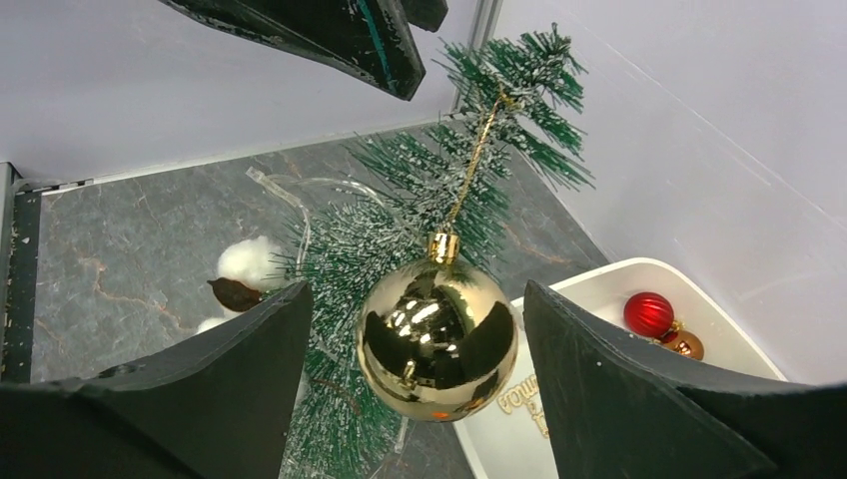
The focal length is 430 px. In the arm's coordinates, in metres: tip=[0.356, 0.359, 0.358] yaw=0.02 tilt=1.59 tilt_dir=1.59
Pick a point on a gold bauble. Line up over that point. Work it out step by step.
Gold bauble: at (436, 326)
Where the gripper would land: (418, 290)
Offset right in the picture: about 0.001 m
Offset up in the picture: about -0.025 m
Picture right, in the arm's axes = (cos(yaw), sin(yaw)) = (cos(0.02), sin(0.02)) = (1.000, 0.020)
Picture up, in the arm's axes = (-sin(yaw), cos(yaw)) = (-0.020, 1.000)
Move = offset right * picture right + offset up * picture up = 0.001 * (1.000, 0.020) + (-0.025) * (-0.020, 1.000) = (0.002, -0.025) m
Goal = tip + move = (0.356, 0.359) + (0.002, -0.025) = (0.358, 0.334) m
Length of the move = sqrt(0.002^2 + (-0.025)^2) = 0.025 m
Lined up to begin with (within 0.02 m)? 0.025 >= 0.02, so no
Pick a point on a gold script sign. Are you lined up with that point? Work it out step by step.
Gold script sign: at (518, 394)
Where the gripper would land: (418, 290)
Offset right in the picture: about 0.169 m
Offset up in the picture: about 0.099 m (as if seen from straight overhead; perspective puts the point's pixel below the landing spot)
Picture right, in the arm's axes = (cos(yaw), sin(yaw)) = (cos(0.02), sin(0.02)) = (1.000, 0.020)
Picture up, in the arm's axes = (-sin(yaw), cos(yaw)) = (-0.020, 1.000)
Move = offset right * picture right + offset up * picture up = 0.169 * (1.000, 0.020) + 0.099 * (-0.020, 1.000) = (0.167, 0.102) m
Goal = tip + move = (0.356, 0.359) + (0.167, 0.102) = (0.523, 0.461) m
Length of the move = sqrt(0.167^2 + 0.102^2) = 0.196 m
Lined up (within 0.02 m)? 0.196 >= 0.02, so no
